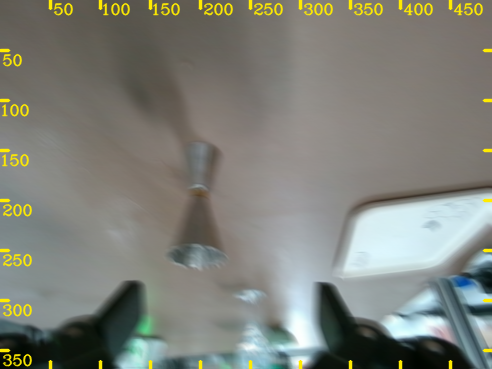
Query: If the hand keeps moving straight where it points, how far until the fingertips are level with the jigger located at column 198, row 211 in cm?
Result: 10.9
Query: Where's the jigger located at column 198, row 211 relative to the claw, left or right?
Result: left
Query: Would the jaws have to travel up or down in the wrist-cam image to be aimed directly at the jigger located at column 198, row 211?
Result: up
